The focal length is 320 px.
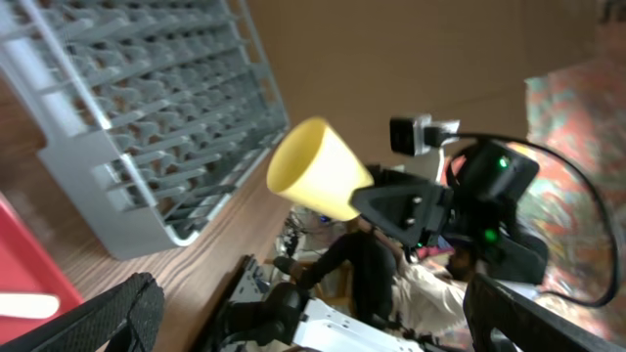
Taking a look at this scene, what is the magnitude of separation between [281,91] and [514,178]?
2.216 ft

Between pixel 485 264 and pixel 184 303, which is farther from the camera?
pixel 184 303

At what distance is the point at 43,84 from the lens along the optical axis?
12.17 inches

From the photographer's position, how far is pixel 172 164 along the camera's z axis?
50.8 centimetres

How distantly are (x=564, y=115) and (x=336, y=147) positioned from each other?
1.94m

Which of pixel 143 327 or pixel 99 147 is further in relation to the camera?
pixel 99 147

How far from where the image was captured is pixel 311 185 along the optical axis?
25.2cm

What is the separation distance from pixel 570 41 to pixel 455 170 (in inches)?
23.90

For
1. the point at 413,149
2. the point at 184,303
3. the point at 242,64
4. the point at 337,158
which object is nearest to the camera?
the point at 337,158

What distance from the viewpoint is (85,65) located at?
395mm

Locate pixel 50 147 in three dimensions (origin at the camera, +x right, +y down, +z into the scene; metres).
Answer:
(-0.281, -0.032, 0.335)

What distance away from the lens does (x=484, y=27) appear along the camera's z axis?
0.71 m

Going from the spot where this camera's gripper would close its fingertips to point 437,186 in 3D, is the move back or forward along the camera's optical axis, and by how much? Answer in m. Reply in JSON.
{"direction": "forward", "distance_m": 0.194}

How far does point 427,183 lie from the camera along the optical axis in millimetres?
287

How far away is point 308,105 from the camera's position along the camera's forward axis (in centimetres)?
89.1

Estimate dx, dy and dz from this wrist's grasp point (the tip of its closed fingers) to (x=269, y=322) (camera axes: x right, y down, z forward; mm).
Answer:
(-65, 183, 377)

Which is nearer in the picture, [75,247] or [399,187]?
[399,187]

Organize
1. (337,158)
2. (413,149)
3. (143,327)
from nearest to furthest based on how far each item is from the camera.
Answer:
(143,327)
(337,158)
(413,149)

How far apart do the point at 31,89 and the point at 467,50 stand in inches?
31.40

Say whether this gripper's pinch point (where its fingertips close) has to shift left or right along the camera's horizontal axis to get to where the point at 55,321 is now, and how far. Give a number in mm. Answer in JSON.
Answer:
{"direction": "left", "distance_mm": 52}

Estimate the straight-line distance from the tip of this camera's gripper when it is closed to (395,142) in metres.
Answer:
0.26

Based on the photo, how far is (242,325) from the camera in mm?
510

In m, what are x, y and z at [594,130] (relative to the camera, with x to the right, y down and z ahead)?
(1.494, -0.248, 1.672)

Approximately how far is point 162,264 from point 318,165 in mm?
347

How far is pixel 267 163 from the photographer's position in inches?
33.01

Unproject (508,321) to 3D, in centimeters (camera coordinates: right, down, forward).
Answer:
(4.6, 3.4, 7.4)

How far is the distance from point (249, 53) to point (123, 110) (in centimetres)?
37.1
